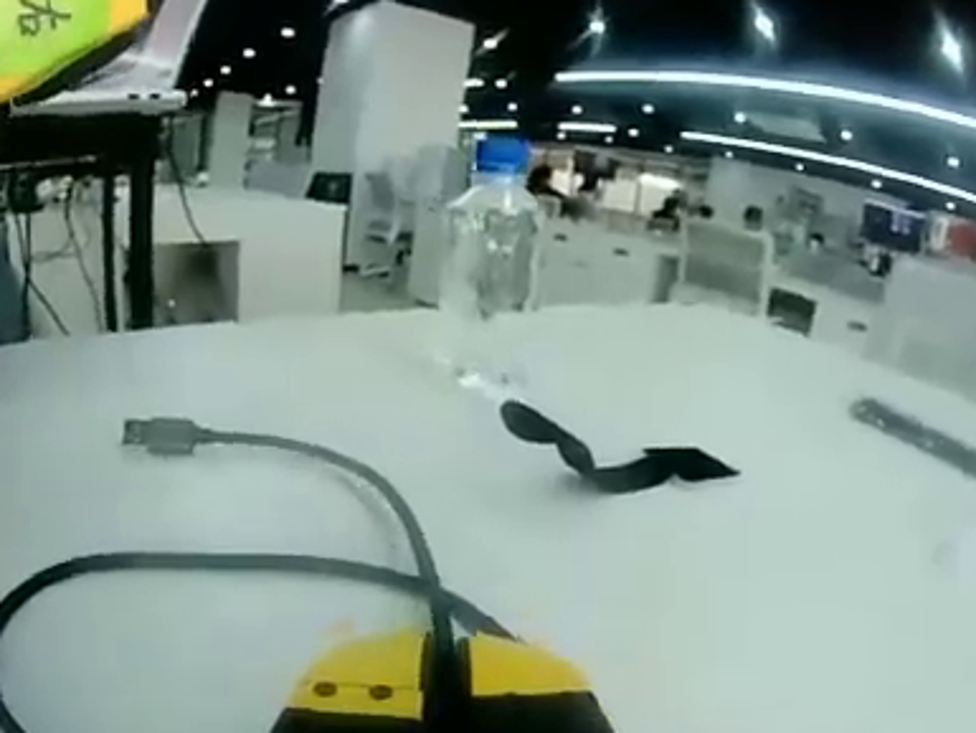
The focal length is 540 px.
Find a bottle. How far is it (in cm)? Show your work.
Location: (495, 221)
Edges: (444, 260), (535, 267)
Size in the image = sqrt((535 - 444)^2 + (267 - 260)^2) = 91 px
True size: about 5.3 cm
Distance = focal length * true size / size in the image = 540 * 5.3 / 91 = 31.5 cm
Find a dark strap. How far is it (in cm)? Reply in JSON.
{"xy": [528, 424], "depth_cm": 19.4}
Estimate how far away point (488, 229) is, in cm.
28.9
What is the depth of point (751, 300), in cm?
195.3
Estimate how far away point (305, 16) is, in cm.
412.9
